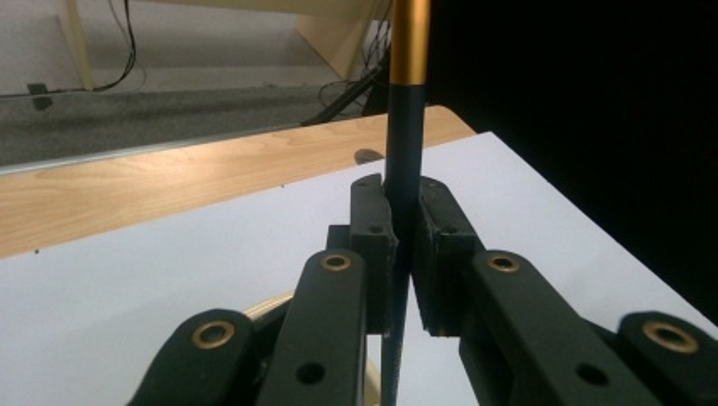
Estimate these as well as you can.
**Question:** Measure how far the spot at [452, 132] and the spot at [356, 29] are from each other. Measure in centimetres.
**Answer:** Approximately 152 centimetres.

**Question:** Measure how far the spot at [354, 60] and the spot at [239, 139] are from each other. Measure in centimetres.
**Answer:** Approximately 170 centimetres.

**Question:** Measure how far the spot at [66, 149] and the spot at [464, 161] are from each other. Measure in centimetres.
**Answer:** Approximately 126 centimetres.

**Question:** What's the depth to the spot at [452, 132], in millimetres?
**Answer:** 623 millimetres from the camera.

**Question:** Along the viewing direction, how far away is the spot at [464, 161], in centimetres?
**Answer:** I'd say 53 centimetres.

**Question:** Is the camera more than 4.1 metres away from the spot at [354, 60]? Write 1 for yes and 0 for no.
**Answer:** 0

